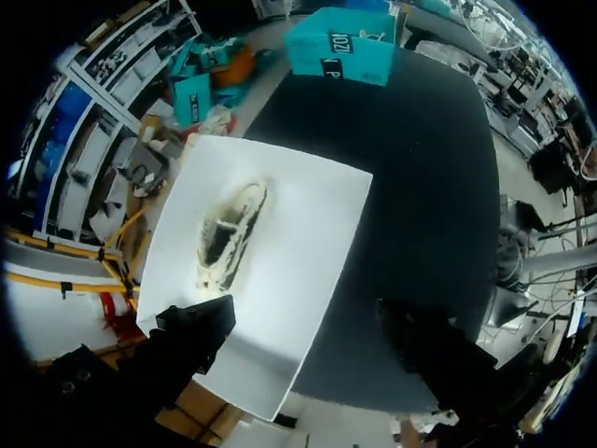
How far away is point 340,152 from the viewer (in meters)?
0.40

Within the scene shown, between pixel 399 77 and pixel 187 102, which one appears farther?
pixel 187 102

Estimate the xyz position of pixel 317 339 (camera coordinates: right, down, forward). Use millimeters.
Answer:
(24, 203, 328)

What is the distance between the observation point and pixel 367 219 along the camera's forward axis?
14.20 inches

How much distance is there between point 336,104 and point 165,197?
1545mm

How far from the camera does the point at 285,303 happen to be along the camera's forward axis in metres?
0.35

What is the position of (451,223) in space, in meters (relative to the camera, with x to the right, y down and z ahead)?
(0.311, -0.015, 0.333)

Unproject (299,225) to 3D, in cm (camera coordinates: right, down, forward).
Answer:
(-0.9, -1.0, 37.5)

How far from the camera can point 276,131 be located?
43.2cm

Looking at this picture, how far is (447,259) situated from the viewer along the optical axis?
0.32m

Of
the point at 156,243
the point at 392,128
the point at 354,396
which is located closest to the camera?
the point at 156,243

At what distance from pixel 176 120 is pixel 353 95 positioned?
1.51 meters

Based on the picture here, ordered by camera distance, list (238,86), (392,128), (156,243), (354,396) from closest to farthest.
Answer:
1. (156,243)
2. (354,396)
3. (392,128)
4. (238,86)

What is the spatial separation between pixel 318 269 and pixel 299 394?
10.87 inches

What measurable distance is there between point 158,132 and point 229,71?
781 mm

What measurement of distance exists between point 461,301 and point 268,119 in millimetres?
623

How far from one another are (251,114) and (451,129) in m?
1.44

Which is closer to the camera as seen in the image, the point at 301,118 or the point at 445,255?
the point at 445,255

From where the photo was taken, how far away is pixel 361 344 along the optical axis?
1.034 ft

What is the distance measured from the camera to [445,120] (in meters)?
0.38

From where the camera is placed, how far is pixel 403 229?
13.67 inches

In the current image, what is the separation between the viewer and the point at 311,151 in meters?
0.41
